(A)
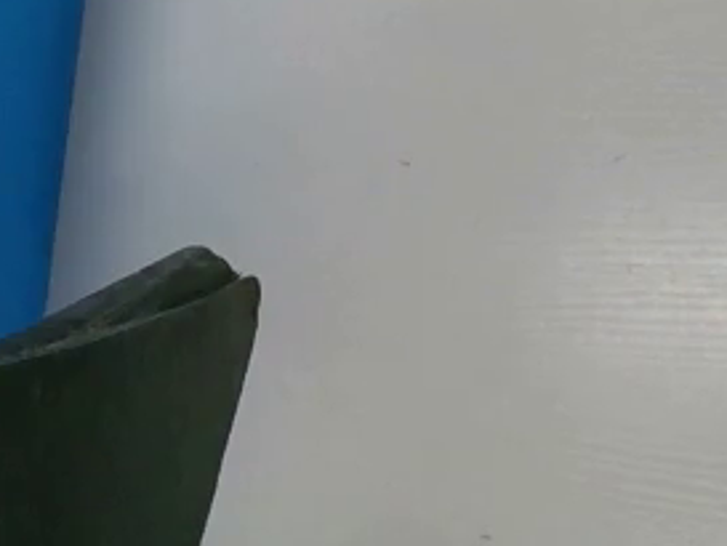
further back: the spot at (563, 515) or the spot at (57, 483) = the spot at (563, 515)
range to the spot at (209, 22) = 631 millimetres
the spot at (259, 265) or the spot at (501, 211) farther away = the spot at (259, 265)
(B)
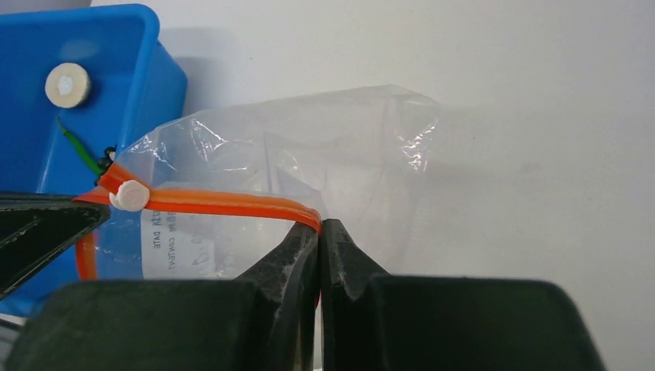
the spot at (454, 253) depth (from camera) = 404 millimetres
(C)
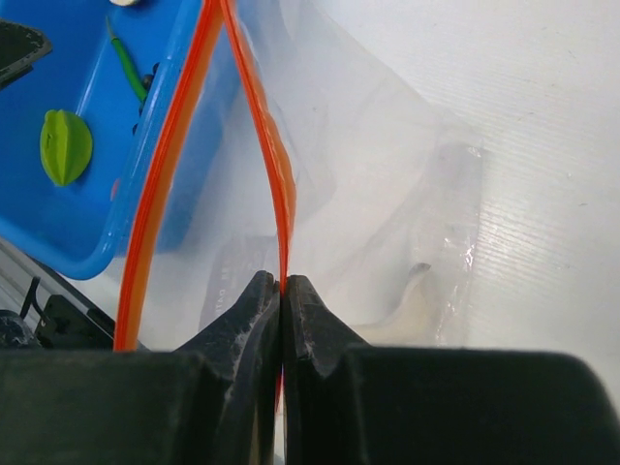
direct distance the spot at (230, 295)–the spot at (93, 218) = 218 millimetres
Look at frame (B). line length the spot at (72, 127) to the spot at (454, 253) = 637 millimetres
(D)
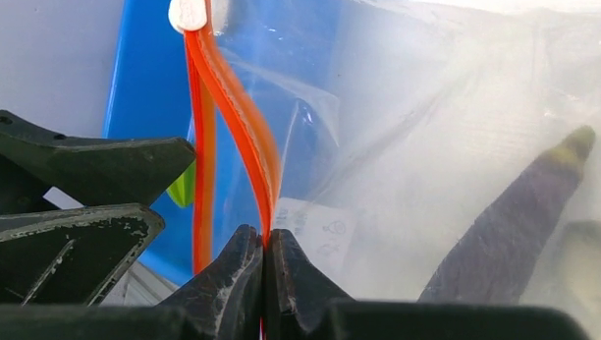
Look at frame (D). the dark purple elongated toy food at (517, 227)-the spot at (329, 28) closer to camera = the dark purple elongated toy food at (517, 227)
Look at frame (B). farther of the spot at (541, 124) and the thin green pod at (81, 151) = the thin green pod at (81, 151)
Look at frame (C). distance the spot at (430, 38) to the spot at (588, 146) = 159 millimetres
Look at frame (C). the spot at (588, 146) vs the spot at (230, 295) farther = the spot at (230, 295)
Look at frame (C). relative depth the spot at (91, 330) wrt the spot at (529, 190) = 148 millimetres
